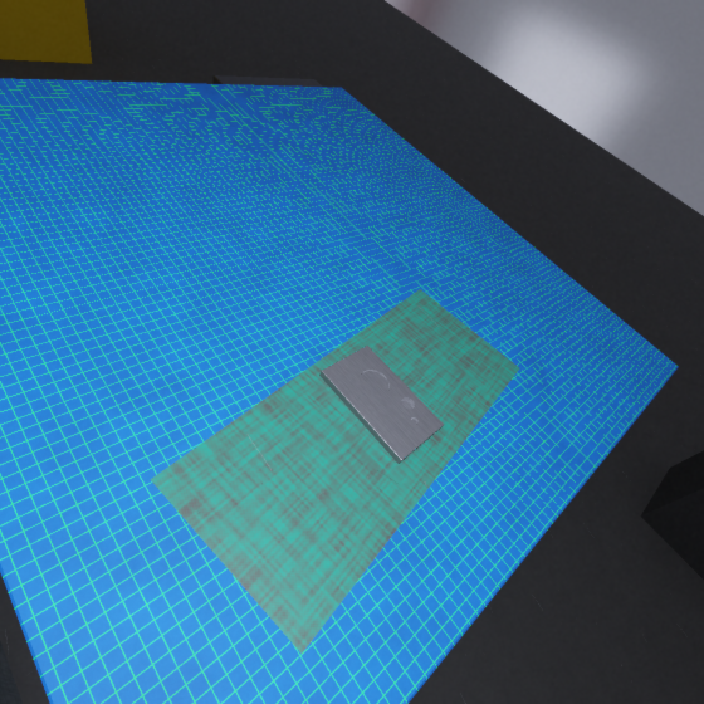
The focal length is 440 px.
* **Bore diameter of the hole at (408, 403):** 1.8 centimetres
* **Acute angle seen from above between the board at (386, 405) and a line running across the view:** 47°
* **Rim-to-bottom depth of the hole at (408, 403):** 0.9 centimetres
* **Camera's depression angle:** 47°
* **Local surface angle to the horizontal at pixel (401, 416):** 0°
